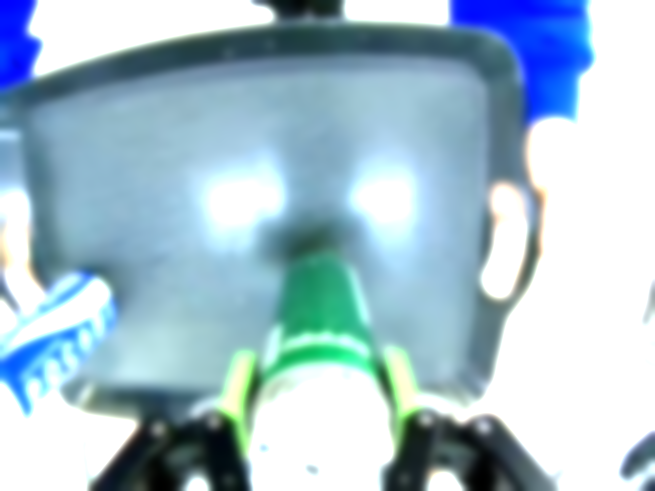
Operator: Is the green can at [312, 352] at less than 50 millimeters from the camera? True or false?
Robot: false
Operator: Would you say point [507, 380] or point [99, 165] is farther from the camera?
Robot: point [507, 380]
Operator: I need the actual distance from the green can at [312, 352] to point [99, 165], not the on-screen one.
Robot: roughly 228 millimeters
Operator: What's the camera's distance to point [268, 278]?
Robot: roughly 271 millimeters
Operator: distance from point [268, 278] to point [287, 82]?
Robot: roughly 140 millimeters
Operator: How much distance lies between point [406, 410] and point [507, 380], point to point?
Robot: roughly 498 millimeters
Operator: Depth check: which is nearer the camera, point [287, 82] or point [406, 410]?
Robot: point [406, 410]
